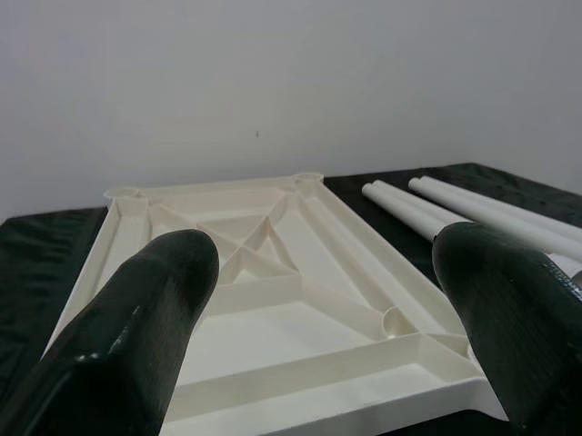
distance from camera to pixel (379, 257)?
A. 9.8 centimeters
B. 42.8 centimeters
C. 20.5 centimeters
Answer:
B.
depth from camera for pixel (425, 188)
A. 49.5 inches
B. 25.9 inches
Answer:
B.
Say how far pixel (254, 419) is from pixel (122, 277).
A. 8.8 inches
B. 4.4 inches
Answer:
A.
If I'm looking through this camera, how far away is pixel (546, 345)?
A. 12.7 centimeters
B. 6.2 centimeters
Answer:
B.
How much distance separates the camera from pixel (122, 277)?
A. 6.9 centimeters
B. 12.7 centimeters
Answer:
A.
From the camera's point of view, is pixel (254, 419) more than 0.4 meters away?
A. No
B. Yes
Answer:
A.
